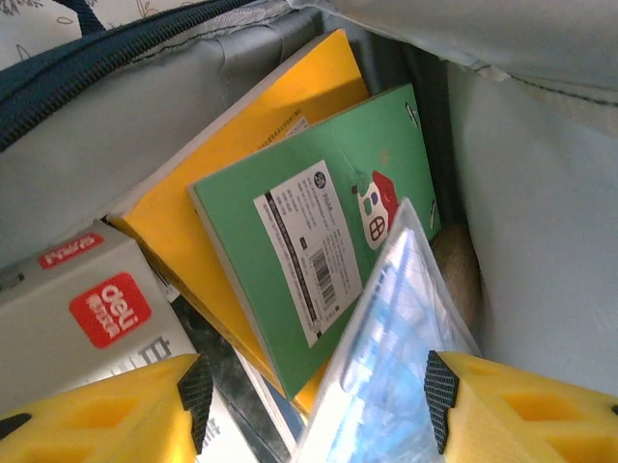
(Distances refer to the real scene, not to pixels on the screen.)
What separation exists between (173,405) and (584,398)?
7.6cm

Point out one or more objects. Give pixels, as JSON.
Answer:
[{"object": "clear packet", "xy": [396, 328]}]

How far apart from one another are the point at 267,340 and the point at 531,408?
84 mm

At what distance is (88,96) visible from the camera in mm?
122

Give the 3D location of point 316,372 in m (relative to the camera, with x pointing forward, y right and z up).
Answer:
(0.153, 0.002, -0.057)

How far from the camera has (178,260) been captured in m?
0.120

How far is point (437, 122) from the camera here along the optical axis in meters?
0.217

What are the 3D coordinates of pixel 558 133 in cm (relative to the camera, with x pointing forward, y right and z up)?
(13.4, 8.9, 3.6)

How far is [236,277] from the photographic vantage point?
0.402 feet

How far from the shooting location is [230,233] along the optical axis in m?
0.119

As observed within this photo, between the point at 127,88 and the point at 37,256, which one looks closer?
the point at 37,256

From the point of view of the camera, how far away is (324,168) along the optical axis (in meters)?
0.152

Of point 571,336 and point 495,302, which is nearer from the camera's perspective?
point 571,336

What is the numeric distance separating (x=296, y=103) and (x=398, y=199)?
0.071 metres

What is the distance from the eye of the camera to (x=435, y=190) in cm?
23.2

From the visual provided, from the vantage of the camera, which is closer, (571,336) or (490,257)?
(571,336)

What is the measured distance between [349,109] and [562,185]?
9.1 centimetres

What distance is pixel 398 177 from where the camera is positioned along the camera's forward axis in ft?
0.630
